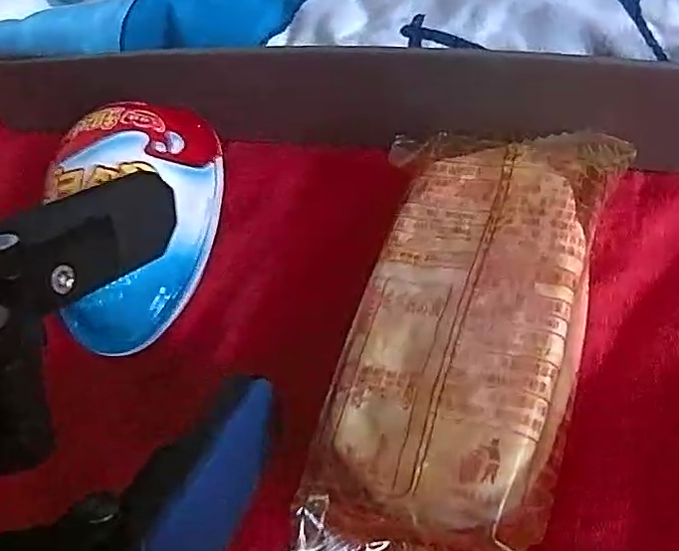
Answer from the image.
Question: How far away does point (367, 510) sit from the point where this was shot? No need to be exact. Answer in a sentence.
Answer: The camera sees point (367, 510) at a depth of 10 centimeters.

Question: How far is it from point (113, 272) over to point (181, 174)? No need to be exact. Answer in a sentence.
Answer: The actual distance between point (113, 272) and point (181, 174) is close to 3 centimeters.

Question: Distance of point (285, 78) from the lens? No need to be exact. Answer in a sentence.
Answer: In this image, the depth of point (285, 78) is roughly 14 centimeters.

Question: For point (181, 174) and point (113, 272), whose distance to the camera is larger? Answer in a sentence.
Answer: For point (181, 174) versus point (113, 272), the deeper object is point (181, 174).

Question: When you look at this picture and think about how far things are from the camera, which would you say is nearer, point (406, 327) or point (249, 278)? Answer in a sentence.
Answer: Looking at point (406, 327) and point (249, 278), what sits nearer the lens is point (406, 327).

